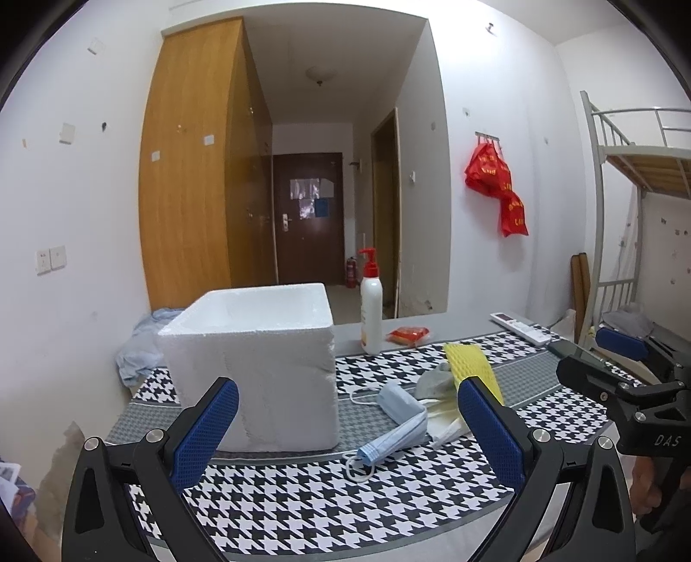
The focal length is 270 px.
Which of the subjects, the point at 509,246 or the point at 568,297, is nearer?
the point at 509,246

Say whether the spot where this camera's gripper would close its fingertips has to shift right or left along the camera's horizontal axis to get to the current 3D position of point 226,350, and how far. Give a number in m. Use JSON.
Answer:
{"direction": "left", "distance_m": 0.110}

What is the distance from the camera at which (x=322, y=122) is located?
10.927ft

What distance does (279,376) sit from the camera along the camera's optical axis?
237 millimetres

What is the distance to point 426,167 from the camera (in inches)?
61.72

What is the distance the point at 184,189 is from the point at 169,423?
1.36 metres

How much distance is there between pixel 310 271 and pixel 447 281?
2704 millimetres

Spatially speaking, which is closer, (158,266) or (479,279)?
(158,266)

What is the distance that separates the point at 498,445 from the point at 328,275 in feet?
13.02

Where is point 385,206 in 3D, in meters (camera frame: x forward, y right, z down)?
(2.754, 0.406, -1.024)

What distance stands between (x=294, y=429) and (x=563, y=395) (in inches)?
16.17

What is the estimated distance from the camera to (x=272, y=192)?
3515 mm

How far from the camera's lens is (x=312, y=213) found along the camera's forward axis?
3.71 metres

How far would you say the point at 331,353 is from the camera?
24.1 cm

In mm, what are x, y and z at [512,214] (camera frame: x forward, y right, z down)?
(1348, 1017, -529)

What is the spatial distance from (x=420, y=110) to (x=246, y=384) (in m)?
1.99

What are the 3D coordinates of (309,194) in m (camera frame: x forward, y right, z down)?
(3.620, -0.561, -1.540)

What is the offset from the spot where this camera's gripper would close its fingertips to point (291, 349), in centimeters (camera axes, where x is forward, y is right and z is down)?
(10.0, -5.0, 0.9)

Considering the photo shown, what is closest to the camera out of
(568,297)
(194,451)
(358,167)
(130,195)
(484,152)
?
(194,451)

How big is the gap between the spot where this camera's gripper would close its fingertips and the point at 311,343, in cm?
10.6

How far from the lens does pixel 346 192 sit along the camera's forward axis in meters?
3.70

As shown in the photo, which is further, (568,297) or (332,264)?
(332,264)

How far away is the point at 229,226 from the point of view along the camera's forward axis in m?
1.38

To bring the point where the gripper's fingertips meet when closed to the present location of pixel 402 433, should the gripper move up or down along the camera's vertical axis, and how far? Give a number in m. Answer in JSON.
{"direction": "down", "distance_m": 0.106}

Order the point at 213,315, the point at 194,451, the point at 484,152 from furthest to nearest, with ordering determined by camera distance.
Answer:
the point at 484,152 → the point at 213,315 → the point at 194,451

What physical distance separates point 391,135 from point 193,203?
1.93 meters

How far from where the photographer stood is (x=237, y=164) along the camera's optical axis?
145.7 cm
